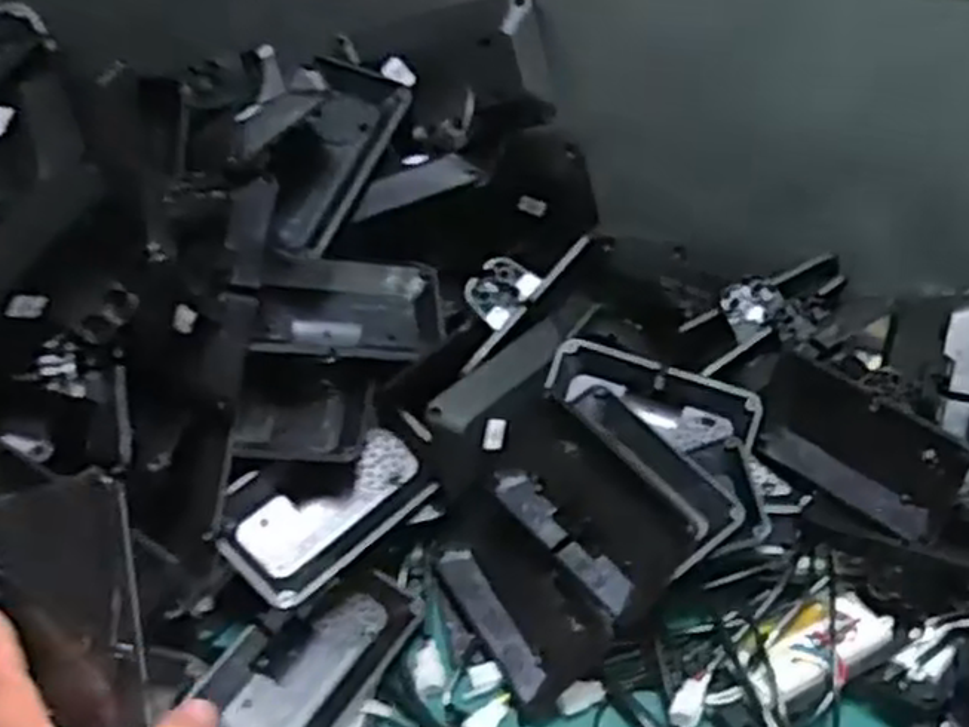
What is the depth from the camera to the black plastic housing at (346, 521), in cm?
73.1
